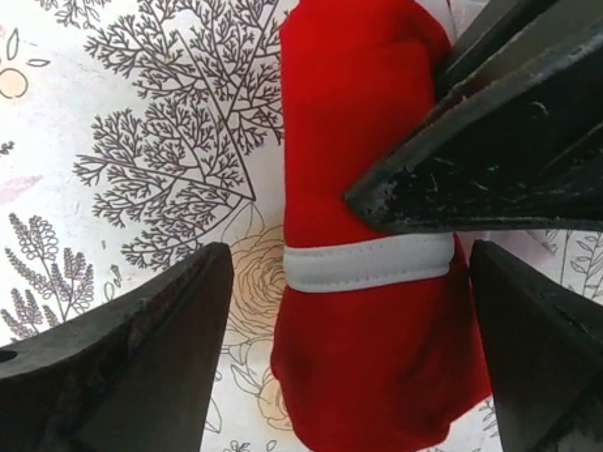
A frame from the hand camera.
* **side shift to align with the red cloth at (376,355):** 6 mm right
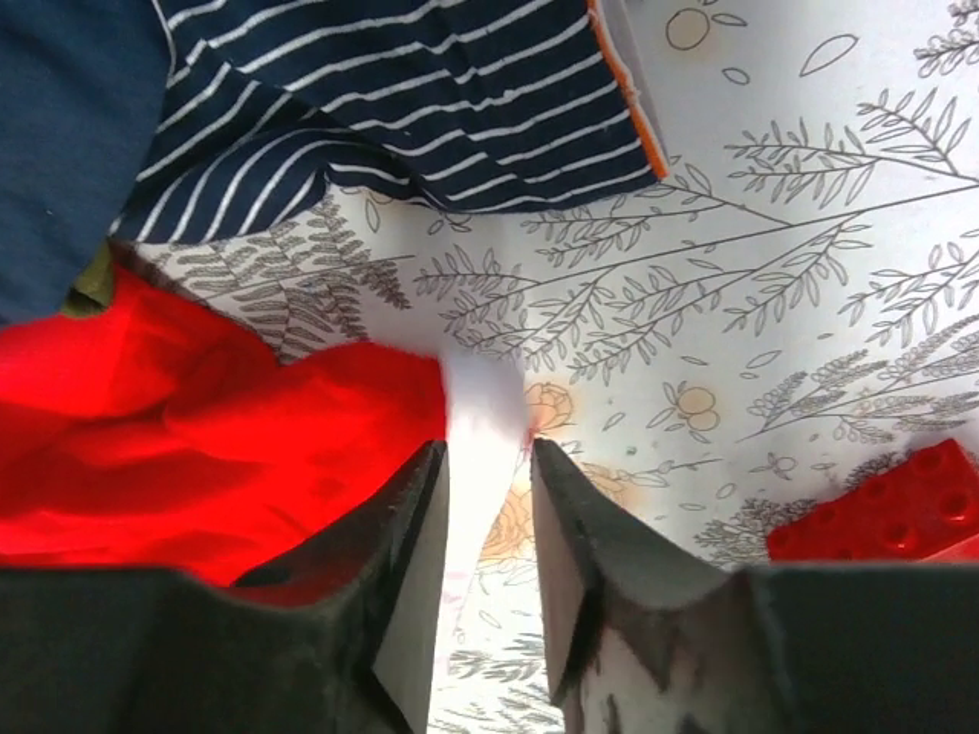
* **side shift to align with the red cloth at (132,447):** 109 mm left
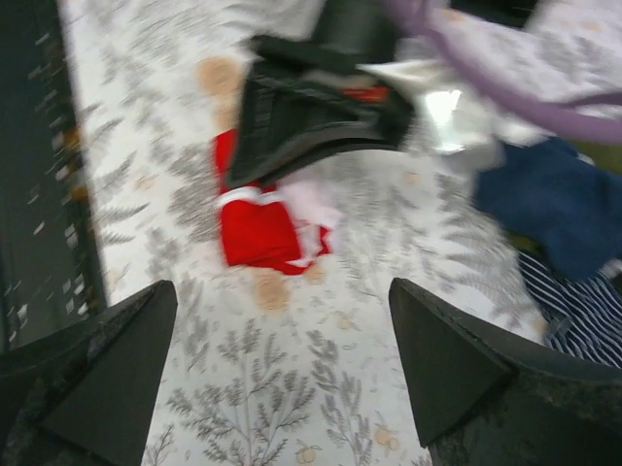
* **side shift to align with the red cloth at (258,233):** 17 mm left
